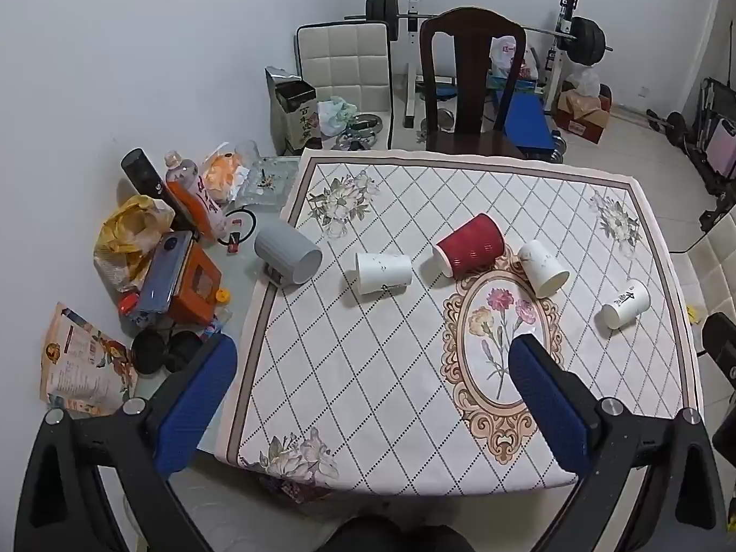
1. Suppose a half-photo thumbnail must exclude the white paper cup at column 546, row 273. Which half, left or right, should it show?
Left.
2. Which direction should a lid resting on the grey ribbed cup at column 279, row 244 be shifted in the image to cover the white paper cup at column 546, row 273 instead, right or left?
Right.
